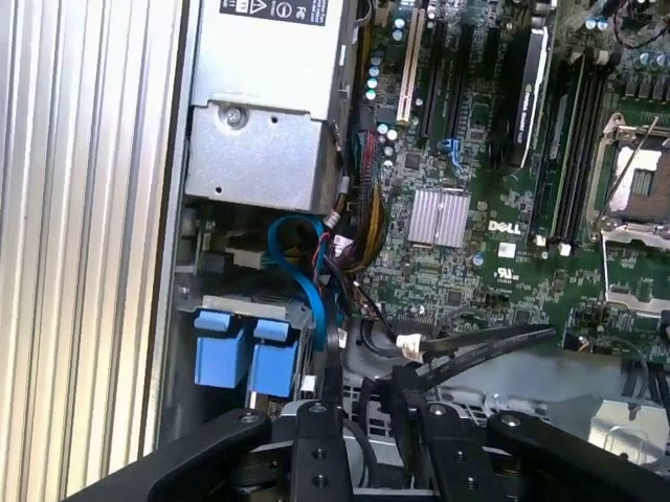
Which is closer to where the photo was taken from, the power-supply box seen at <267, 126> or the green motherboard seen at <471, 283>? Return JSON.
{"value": "power-supply box"}

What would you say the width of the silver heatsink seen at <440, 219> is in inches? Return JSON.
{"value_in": 1.7}

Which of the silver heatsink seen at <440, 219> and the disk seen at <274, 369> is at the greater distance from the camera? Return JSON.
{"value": "silver heatsink"}

